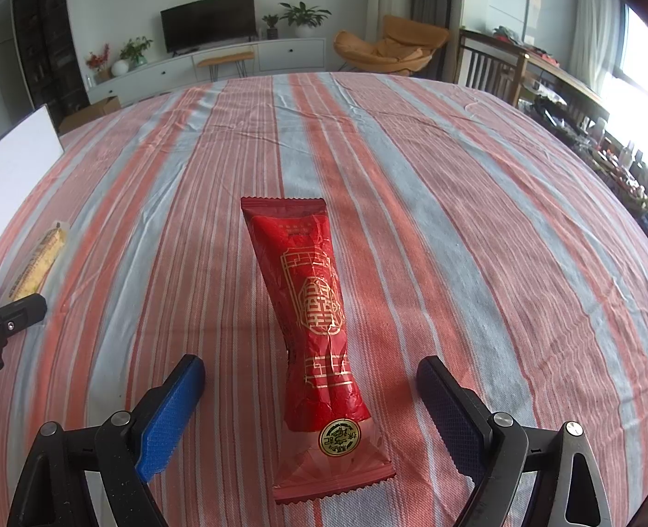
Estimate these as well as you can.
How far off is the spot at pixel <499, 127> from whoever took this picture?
34.8 cm.
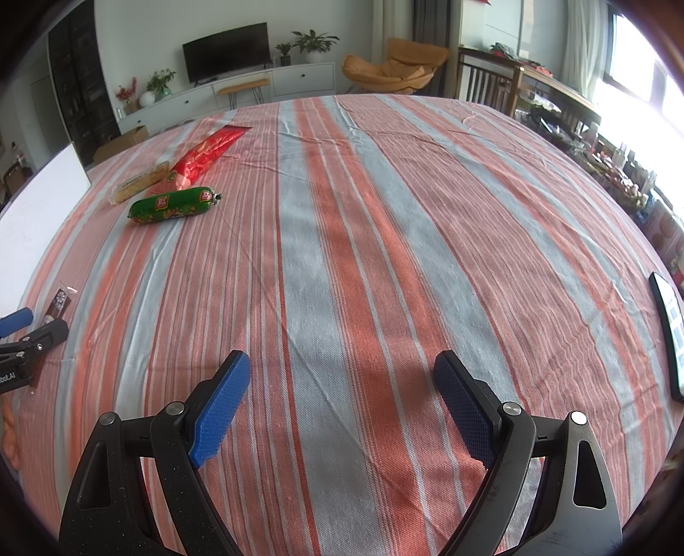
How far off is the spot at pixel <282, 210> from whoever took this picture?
19.6 cm.
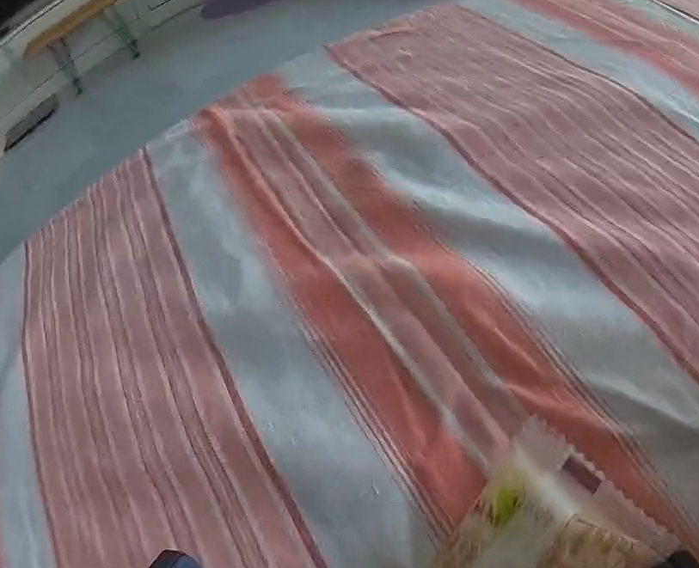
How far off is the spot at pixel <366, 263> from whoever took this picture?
17.2 cm.
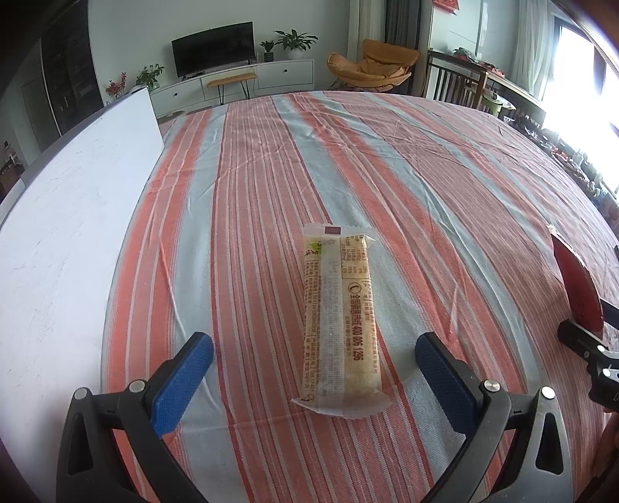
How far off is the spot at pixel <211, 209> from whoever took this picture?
17.6 cm.
